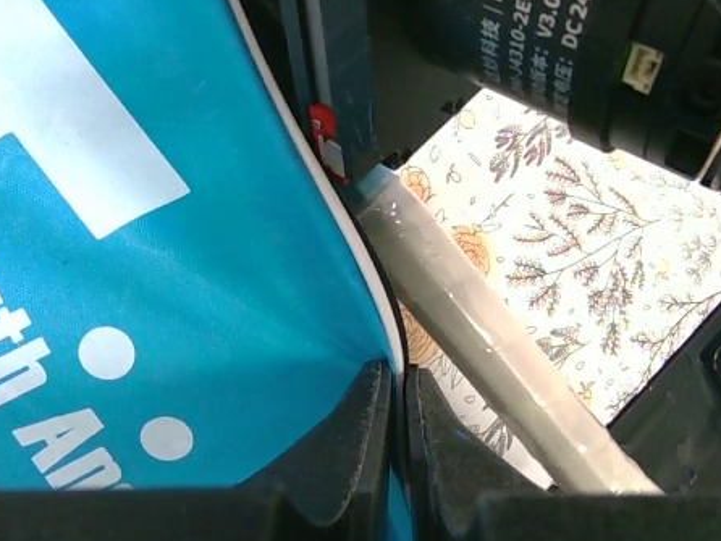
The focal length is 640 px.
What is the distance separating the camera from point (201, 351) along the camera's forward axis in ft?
0.462

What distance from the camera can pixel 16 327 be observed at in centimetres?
13.8

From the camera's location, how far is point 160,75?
0.143 meters

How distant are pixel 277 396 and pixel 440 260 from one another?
4.8cm

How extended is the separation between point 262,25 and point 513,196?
0.178 m

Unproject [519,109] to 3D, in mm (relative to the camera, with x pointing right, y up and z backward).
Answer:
(77, 77, -303)

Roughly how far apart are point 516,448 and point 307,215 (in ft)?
0.615

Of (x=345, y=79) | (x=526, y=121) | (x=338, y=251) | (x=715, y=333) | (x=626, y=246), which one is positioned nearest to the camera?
(x=345, y=79)

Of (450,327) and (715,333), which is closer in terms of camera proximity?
(450,327)

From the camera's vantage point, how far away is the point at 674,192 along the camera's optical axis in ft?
1.166

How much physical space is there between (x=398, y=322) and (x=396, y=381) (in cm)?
1.3

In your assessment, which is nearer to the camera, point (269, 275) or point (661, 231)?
point (269, 275)

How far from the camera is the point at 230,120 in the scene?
5.58 inches

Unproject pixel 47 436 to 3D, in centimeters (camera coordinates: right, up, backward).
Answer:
(-6.7, -3.6, -13.9)

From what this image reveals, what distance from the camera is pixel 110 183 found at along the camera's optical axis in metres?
0.140

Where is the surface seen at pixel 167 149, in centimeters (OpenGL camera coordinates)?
(-4.2, 2.6, -14.3)

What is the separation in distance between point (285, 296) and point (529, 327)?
17.9 cm

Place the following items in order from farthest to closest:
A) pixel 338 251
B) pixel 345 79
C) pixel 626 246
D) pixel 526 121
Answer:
pixel 626 246
pixel 526 121
pixel 338 251
pixel 345 79

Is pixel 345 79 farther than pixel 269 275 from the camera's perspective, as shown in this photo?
No

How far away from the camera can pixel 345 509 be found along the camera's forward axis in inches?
2.61

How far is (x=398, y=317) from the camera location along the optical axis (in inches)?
5.44

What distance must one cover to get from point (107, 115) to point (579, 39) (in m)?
0.100

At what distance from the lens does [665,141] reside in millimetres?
92
